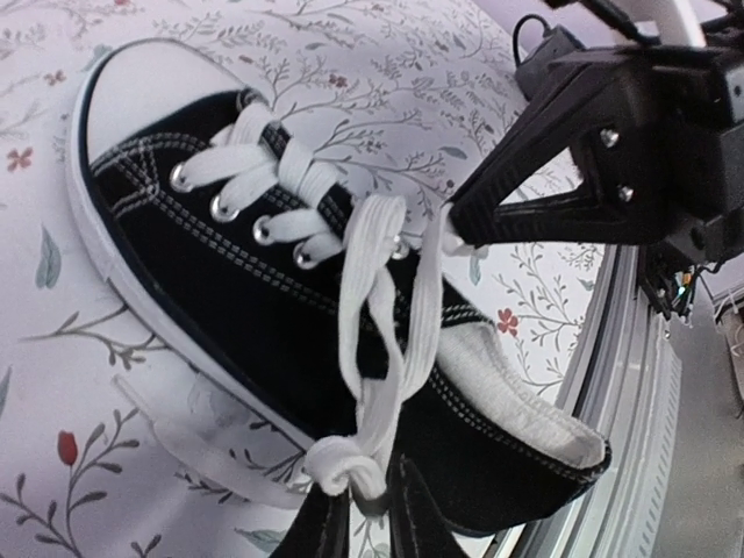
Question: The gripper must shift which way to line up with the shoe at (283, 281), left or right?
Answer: left

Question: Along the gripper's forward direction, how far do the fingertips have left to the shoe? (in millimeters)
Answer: 52

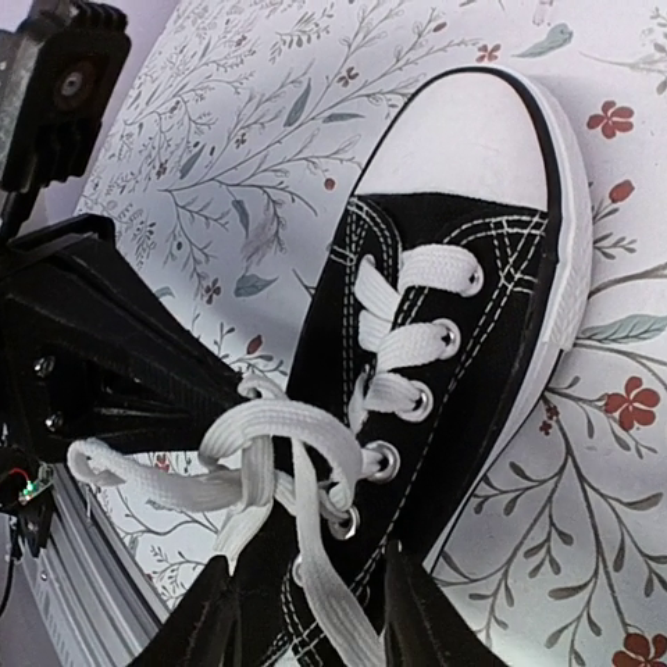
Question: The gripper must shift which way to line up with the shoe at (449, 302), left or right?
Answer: right

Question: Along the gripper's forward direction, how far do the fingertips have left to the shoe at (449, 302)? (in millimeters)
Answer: 40

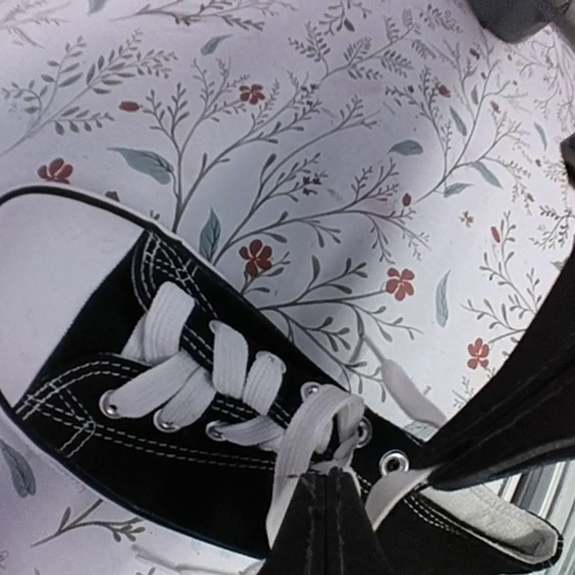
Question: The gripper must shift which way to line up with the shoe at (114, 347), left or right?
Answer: left

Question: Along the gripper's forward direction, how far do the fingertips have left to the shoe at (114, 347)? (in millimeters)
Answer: 24

